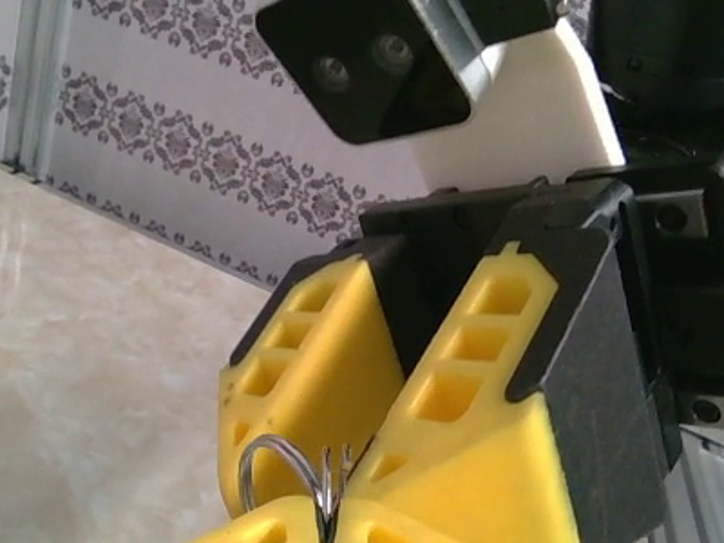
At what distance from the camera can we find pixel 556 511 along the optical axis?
0.113 metres

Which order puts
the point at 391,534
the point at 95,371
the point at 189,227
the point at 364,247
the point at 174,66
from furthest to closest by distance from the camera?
the point at 189,227 > the point at 174,66 > the point at 95,371 > the point at 364,247 > the point at 391,534

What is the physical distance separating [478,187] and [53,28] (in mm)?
712

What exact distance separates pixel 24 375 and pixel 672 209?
45.0 cm

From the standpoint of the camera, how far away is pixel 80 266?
622mm

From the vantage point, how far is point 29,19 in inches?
28.96

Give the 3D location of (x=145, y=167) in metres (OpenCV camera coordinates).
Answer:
(-0.245, -0.117, 0.793)

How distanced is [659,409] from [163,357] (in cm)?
45.3

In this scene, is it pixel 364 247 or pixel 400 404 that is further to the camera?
pixel 364 247

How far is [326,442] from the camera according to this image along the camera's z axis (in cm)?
14.9

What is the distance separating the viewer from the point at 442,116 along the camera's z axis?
14.9 centimetres

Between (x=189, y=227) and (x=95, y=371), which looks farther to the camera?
(x=189, y=227)

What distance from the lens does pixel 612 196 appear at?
0.143 m

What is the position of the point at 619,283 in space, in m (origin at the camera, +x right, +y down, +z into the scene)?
(0.046, 0.002, 0.130)

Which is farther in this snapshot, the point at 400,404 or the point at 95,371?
the point at 95,371

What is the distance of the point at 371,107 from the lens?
0.502ft

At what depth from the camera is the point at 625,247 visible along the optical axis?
0.146 meters

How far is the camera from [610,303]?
12.7 cm

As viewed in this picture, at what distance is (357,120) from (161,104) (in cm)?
65.8

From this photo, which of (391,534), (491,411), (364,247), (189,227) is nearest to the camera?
(391,534)

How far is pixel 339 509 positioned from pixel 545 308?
55 millimetres

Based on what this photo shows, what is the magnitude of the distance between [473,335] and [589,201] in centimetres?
3.7

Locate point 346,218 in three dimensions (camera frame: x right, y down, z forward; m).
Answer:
(-0.017, -0.056, 0.751)
